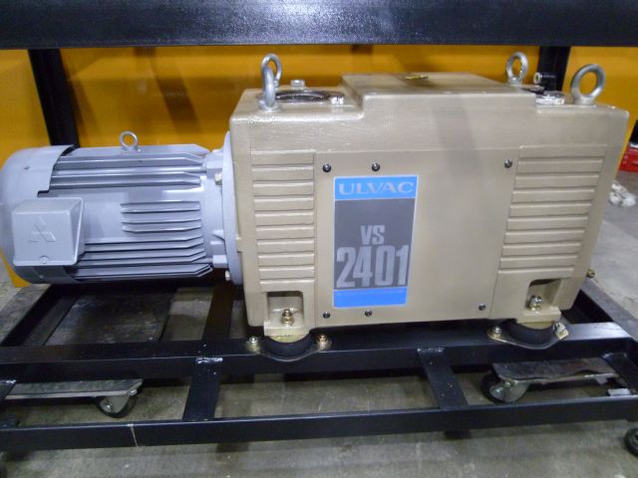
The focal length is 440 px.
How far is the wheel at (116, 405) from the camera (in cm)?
85.4
